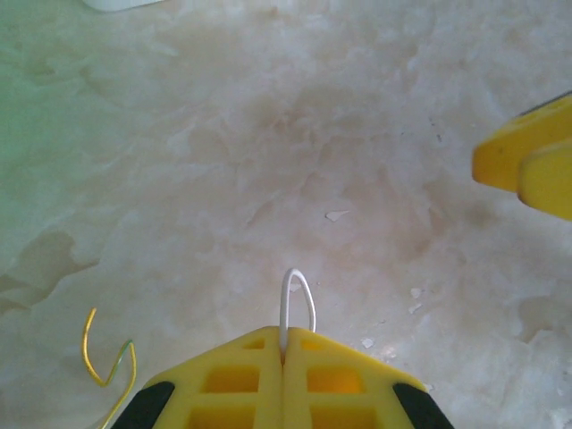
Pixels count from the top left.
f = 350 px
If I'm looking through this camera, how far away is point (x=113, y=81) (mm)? 201 mm
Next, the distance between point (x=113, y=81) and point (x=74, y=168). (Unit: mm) 57 mm
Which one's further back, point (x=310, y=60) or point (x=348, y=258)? Point (x=310, y=60)
